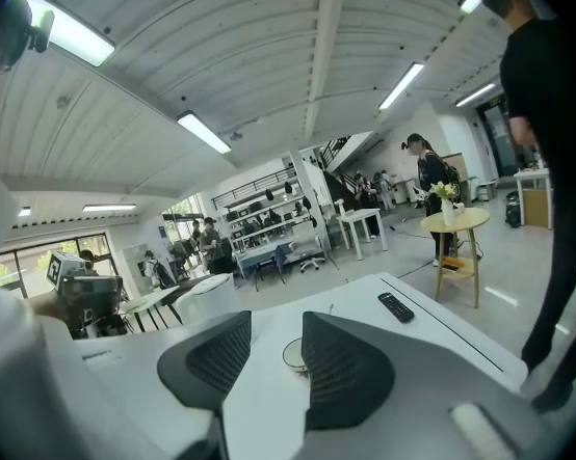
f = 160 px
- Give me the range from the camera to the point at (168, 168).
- 8.7 feet
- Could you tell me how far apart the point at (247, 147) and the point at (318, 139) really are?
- 5.7 feet
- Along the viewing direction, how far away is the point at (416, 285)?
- 4.7 feet
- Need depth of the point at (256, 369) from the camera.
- 1.1 feet
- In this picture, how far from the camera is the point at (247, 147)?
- 10.8 feet
